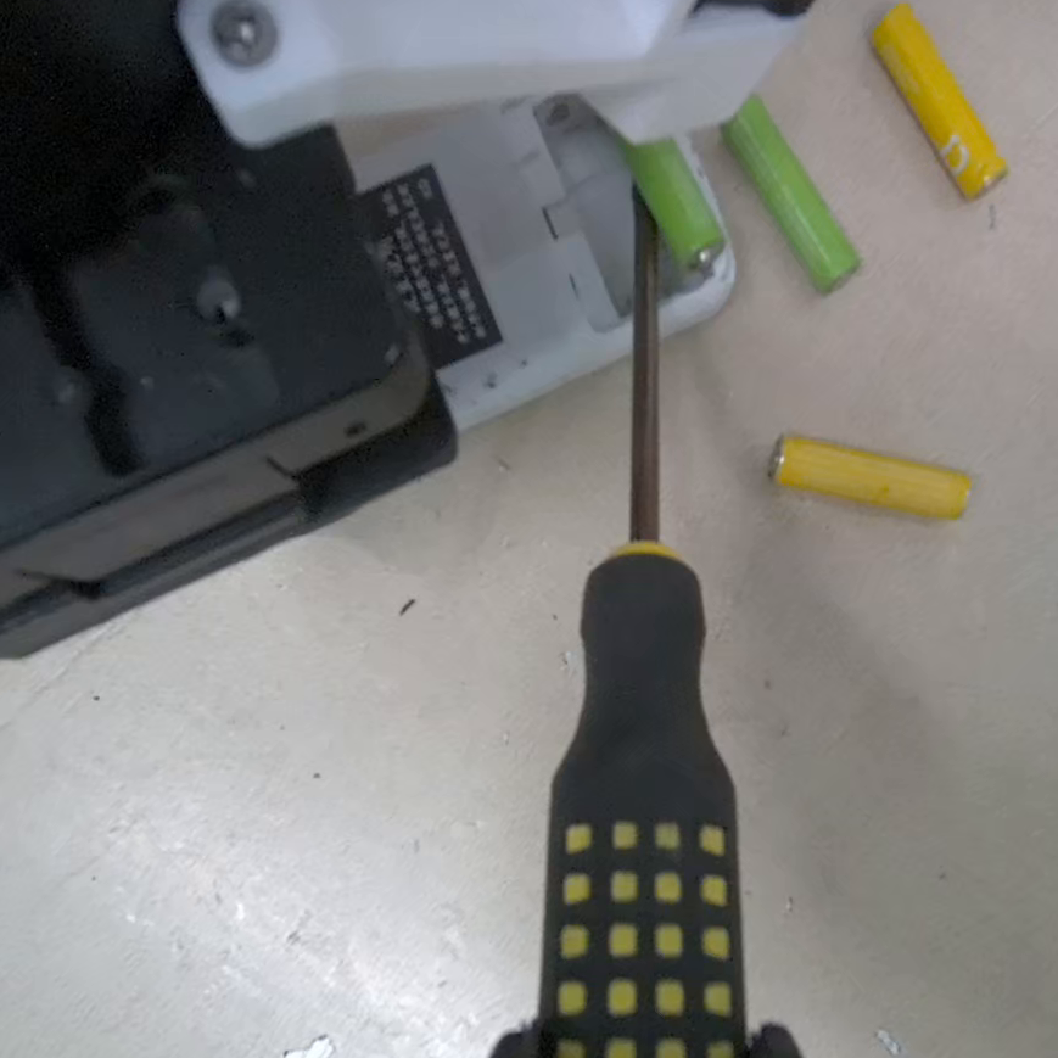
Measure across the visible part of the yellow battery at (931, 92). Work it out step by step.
Actual span ≈ 4.4 cm
Edge pixels: (885, 15), (989, 189)
Apparent span = √((989 − 885)² + (189 − 15)²) = 203 px
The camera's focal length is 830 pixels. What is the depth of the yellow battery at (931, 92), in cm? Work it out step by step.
Depth = focal length × actual span ÷ apparent span = 830 × 4.4 ÷ 203 = 18.0 cm
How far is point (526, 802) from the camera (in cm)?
17.9
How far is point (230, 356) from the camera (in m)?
0.082
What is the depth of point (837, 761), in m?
0.185
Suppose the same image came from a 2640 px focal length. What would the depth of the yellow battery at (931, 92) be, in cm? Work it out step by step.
Depth = focal length × actual span ÷ apparent span = 2640 × 4.4 ÷ 203 = 57.2 cm
